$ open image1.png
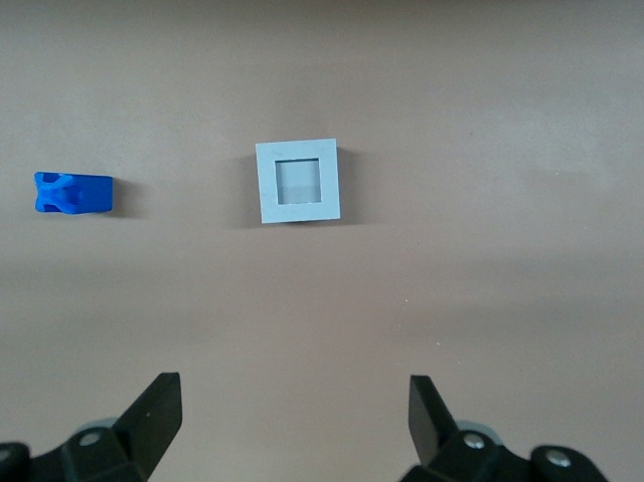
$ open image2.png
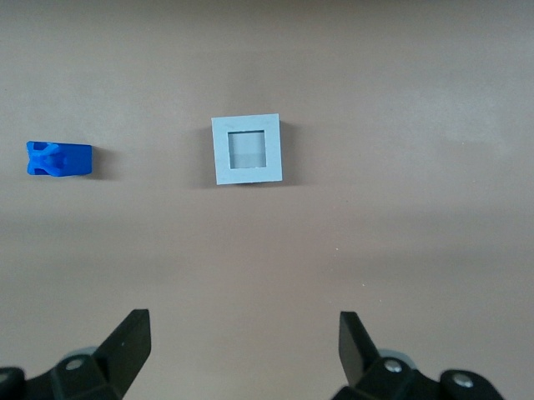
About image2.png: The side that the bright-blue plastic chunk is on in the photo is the left.
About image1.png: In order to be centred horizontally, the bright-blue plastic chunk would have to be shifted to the right.
